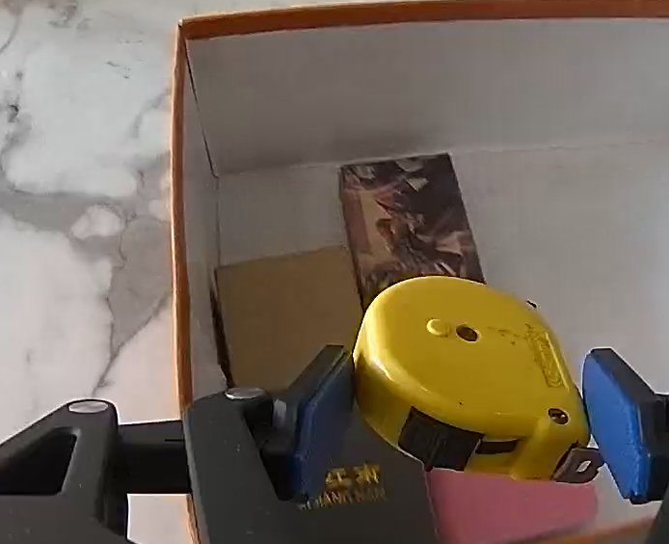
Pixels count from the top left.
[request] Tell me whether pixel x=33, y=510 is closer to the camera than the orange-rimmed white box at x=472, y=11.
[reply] yes
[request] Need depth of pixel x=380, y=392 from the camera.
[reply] approximately 138mm
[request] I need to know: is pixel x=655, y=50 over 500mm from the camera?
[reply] no
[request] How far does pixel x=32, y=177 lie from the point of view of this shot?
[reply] approximately 379mm
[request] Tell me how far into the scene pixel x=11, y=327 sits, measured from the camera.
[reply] approximately 343mm
